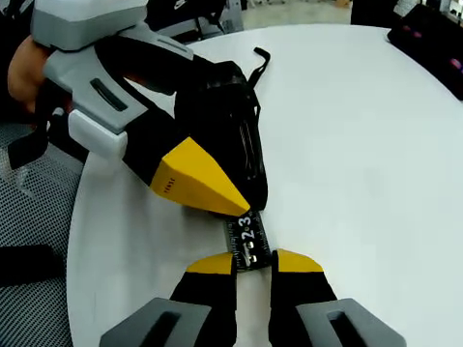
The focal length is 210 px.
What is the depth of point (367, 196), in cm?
14.6
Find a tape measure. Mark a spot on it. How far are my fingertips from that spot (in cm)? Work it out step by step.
Where the fingertips would meet: pixel (260, 244), depth ≈ 12.5 cm
Tape measure: pixel (248, 246), depth ≈ 11.9 cm
Forward = object depth − fingertip depth = 11.9 − 12.5 = -0.6 cm
Right of the fingertips ≈ -0.7 cm
Down from the fingertips ≈ -0.2 cm
Total distance = √(forward² + right² + down²) = √((-0.6)² + (-0.7)² + (-0.2)²) = 0.9 cm
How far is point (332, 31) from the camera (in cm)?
35.9
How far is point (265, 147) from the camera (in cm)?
19.0
